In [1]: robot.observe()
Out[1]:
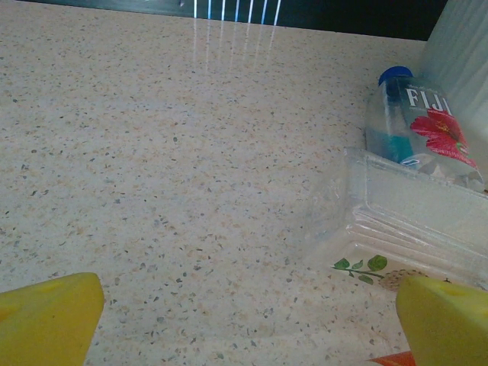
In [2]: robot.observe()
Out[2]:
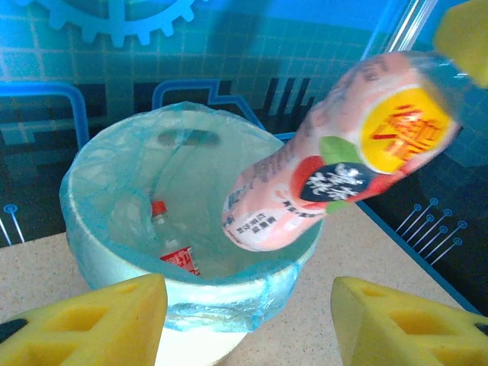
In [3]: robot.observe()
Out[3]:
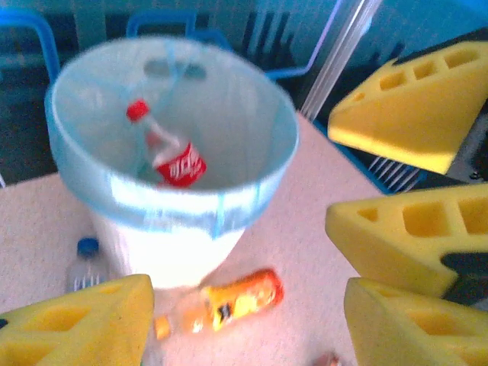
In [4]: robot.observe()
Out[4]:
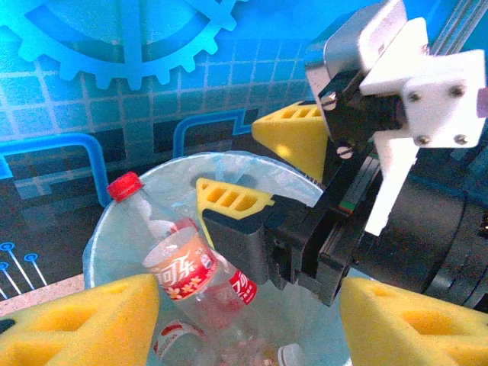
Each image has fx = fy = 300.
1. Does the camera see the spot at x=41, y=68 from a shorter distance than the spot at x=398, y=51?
No
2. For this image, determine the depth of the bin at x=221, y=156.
36.7 cm
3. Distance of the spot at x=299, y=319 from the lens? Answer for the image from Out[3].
51.1 cm
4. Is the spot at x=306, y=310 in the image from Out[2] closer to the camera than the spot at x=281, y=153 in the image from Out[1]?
No
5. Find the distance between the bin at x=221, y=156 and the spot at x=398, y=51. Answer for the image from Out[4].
28.2 cm
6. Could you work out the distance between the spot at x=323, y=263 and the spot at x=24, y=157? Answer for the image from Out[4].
37.3 cm
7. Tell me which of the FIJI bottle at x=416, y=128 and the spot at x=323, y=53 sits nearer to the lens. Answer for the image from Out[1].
The FIJI bottle at x=416, y=128
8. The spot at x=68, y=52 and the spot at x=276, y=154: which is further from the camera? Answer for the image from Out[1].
The spot at x=68, y=52
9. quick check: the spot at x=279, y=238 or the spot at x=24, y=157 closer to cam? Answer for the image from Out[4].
The spot at x=279, y=238
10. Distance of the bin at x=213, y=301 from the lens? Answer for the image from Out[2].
24.0 cm
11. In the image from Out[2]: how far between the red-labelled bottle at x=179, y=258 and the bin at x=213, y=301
19.8 cm
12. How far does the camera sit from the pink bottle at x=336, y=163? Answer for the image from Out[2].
16.3 cm
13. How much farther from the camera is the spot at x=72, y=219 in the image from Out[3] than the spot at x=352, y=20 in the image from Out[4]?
40.4 cm
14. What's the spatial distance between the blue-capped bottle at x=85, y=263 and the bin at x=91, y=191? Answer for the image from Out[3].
23.6 cm
